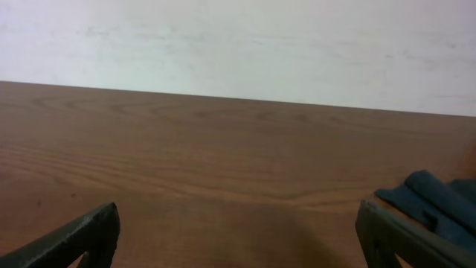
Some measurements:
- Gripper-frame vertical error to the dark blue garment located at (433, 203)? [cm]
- 13.7 cm down
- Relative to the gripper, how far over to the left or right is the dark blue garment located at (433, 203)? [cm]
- 25.2 cm to the right
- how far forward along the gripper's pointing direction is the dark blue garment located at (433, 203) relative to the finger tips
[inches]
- 6.7 in
